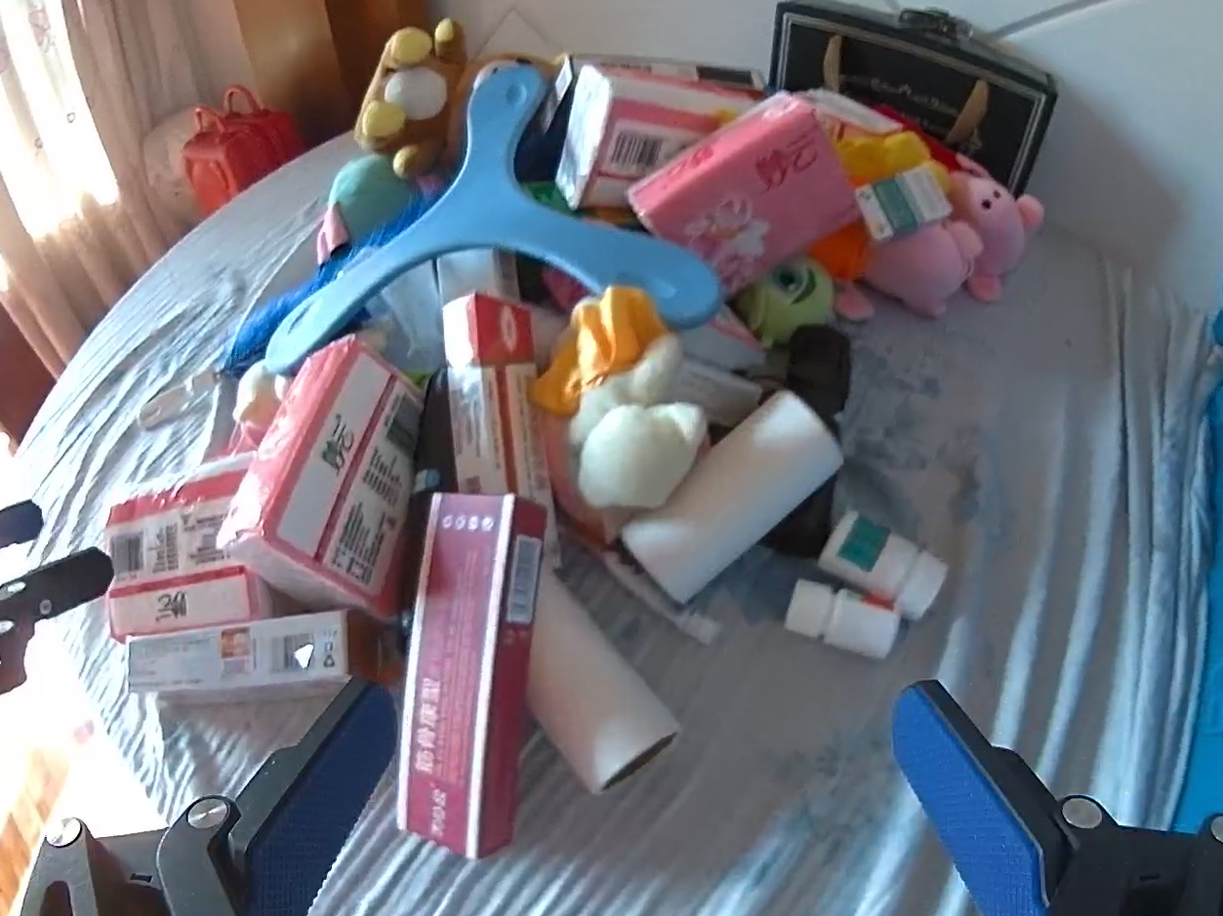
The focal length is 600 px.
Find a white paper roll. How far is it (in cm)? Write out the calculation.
Location: (779, 456)
Opposite edges: (647, 572), (820, 420)
Size in pixels = sqrt((820 - 647)**2 + (572 - 420)**2) = 230 px
Physical size ~ 9.9 cm
Distance from the camera = focal length * physical size / size in pixels = 600 * 9.9 / 230 = 25.8 cm
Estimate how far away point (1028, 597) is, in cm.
27.8
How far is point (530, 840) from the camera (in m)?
0.226
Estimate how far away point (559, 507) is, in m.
0.277
